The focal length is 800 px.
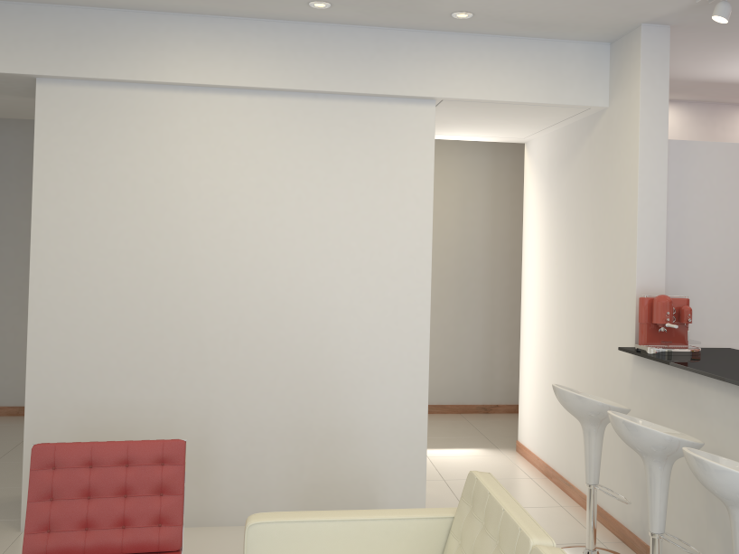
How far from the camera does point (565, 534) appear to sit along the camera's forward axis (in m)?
5.08

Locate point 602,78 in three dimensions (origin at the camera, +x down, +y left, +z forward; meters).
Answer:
(-1.33, -1.56, 5.24)

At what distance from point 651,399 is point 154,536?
2.79 m

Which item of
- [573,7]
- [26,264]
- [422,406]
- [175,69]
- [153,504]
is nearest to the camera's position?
[153,504]

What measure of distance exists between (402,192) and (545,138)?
1.92 meters

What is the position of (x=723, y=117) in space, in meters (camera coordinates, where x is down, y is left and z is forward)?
(-1.45, -3.23, 7.12)

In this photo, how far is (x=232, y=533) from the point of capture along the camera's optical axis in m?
5.03

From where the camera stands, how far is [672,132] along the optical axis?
7071 millimetres

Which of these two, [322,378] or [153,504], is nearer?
[153,504]

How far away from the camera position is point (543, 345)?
6.53 m

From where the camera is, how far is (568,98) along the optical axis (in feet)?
17.1

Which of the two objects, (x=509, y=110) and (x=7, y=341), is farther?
(x=7, y=341)

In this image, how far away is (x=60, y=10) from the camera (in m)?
4.85

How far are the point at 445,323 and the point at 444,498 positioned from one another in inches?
126

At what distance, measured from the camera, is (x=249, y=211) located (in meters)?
5.10

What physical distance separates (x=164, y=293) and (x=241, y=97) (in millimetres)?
1326

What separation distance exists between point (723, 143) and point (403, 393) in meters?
2.63

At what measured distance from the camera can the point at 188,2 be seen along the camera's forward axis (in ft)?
15.4

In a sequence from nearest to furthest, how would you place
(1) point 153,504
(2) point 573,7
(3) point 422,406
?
(1) point 153,504 < (2) point 573,7 < (3) point 422,406

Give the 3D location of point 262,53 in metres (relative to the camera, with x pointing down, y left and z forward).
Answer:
(-1.40, 0.67, 4.99)

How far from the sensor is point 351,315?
205 inches

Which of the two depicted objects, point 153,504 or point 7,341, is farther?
point 7,341

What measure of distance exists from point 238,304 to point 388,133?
1.46 metres
